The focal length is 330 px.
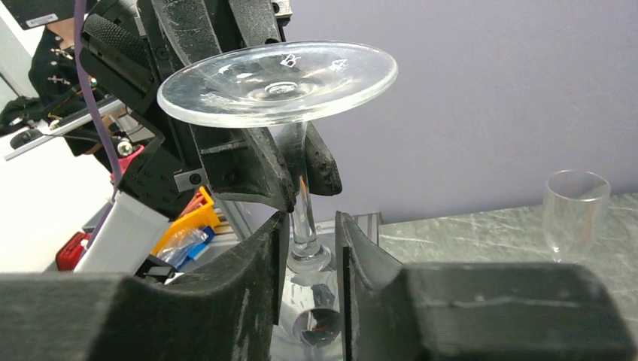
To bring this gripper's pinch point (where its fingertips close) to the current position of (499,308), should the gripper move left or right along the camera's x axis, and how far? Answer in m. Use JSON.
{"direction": "right", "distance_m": 0.023}

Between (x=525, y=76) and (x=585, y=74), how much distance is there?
85mm

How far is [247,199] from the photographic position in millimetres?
150

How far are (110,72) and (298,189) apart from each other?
209 mm

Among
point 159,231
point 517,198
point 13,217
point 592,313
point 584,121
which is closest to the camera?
point 592,313

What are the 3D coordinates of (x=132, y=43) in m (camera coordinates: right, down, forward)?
(-0.129, -0.090, 0.215)

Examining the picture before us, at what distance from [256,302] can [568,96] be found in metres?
0.607

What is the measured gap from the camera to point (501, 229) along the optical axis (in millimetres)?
575

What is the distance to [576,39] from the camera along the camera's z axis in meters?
0.465

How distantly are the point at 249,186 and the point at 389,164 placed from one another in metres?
0.497

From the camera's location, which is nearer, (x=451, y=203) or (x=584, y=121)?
(x=584, y=121)

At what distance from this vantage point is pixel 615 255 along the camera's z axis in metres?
0.478

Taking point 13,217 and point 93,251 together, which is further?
point 13,217

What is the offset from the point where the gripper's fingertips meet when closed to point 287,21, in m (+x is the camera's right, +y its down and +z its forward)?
(-0.016, -0.111, 0.040)

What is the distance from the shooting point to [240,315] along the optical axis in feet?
0.218

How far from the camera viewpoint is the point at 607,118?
51.8 centimetres

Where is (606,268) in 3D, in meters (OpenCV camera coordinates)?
(0.405, 0.130, 0.465)

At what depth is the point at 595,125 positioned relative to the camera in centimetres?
52.7

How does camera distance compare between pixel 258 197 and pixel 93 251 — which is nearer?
pixel 258 197

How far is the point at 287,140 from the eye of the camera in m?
0.110

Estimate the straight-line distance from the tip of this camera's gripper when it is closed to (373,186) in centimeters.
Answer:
51.9

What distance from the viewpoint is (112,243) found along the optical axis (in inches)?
12.79

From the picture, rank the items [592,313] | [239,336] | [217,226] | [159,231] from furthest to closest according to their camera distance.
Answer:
[217,226], [159,231], [239,336], [592,313]

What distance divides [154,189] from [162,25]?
0.188m

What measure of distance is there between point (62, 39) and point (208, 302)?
1.307 metres

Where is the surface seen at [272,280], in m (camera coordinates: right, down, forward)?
(-0.017, 0.033, 0.105)

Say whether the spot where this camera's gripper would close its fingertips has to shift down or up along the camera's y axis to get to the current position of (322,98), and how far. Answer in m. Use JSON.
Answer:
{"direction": "up", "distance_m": 0.042}
